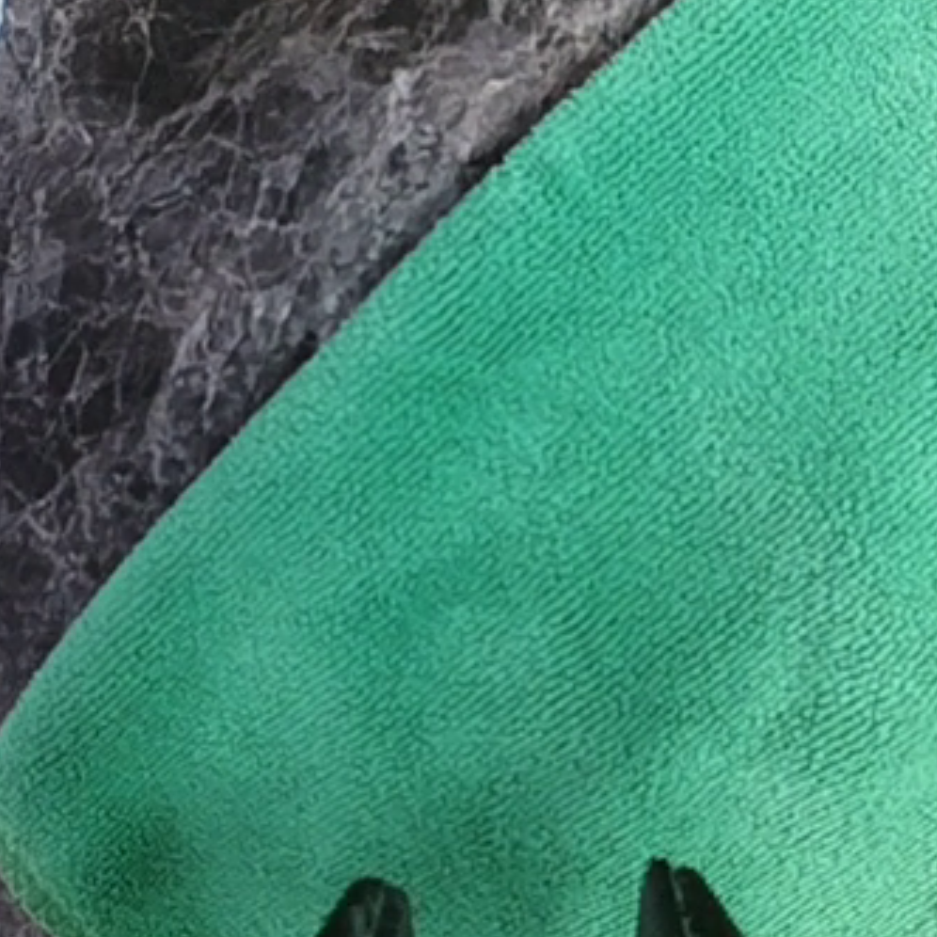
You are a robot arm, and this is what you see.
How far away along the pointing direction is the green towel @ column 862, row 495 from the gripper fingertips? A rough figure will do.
~3 cm

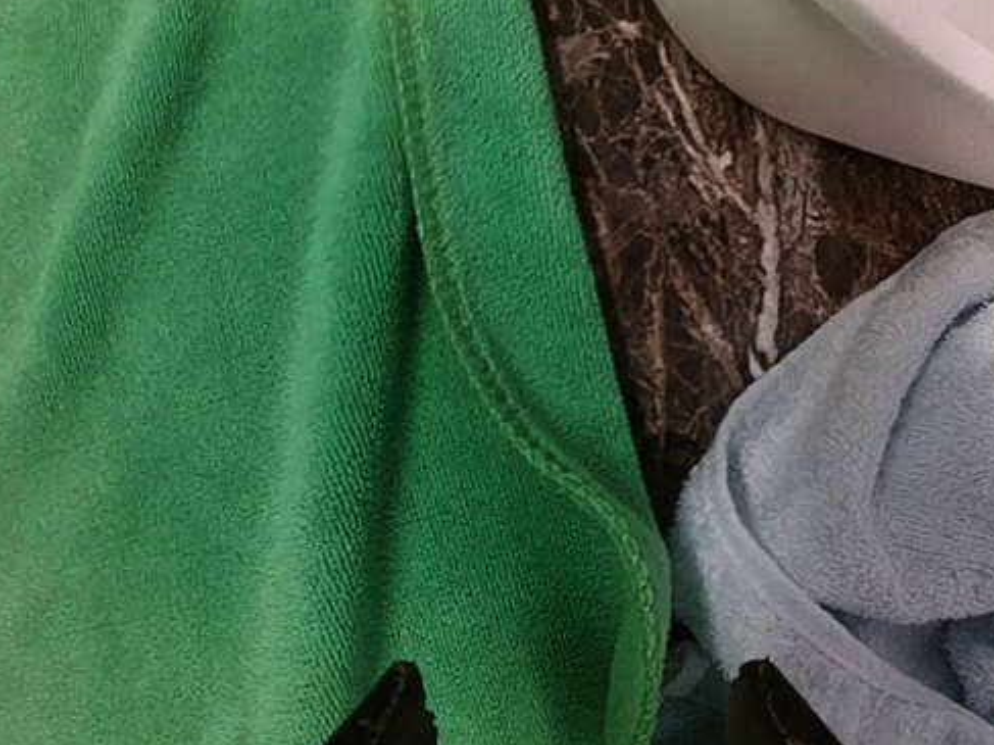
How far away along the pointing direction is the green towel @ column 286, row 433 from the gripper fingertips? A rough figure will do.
~5 cm

